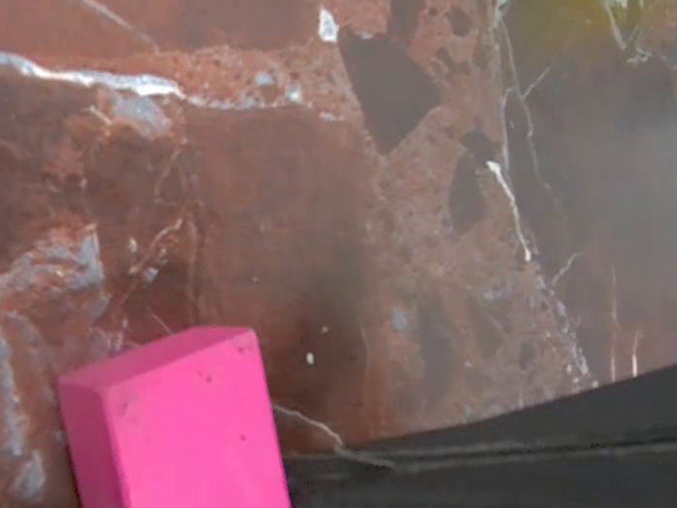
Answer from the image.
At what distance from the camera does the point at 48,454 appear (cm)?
about 8.9 centimetres

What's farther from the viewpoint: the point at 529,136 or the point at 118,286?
the point at 529,136

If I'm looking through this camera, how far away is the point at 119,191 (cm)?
about 10.1 centimetres

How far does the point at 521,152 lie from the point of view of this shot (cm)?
about 19.3 centimetres

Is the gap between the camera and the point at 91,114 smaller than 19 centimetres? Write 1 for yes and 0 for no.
1

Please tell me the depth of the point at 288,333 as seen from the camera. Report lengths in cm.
about 12.8 centimetres

